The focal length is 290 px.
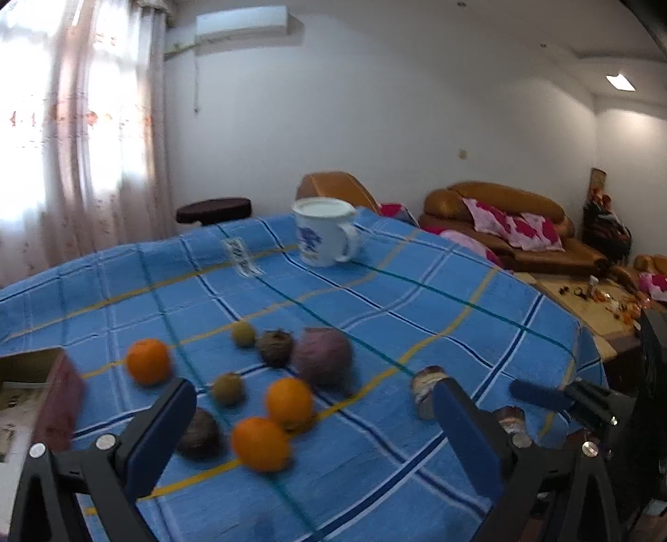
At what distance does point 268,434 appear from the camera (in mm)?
151

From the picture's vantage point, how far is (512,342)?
0.27 metres

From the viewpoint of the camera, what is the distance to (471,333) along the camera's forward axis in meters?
0.30

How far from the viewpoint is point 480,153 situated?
8.470 ft

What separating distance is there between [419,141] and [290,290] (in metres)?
2.61

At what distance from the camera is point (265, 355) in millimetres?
245

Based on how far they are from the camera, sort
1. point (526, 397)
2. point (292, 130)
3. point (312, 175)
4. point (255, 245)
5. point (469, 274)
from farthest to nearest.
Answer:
point (292, 130), point (312, 175), point (255, 245), point (469, 274), point (526, 397)

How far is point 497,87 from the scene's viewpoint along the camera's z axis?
2.33m

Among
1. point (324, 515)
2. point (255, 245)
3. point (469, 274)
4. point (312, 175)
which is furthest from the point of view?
point (312, 175)

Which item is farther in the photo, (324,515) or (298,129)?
(298,129)

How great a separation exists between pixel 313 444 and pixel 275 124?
2.55 metres

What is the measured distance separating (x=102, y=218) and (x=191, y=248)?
144.4 cm

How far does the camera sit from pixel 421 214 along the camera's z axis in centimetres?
271.1

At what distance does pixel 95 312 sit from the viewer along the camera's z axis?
0.30 metres

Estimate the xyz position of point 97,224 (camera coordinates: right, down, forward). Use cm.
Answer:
(-135.3, -31.2, 121.7)

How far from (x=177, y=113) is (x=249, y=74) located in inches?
28.71

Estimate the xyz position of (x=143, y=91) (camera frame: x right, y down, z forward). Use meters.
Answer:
(-1.410, -1.447, 1.506)

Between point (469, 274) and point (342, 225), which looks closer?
point (469, 274)

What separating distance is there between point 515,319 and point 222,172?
2524mm

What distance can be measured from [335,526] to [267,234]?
45.7 centimetres

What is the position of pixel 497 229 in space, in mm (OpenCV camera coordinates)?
(1349, -372, 2057)

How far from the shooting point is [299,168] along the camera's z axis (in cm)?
242.0

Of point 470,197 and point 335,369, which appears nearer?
point 335,369
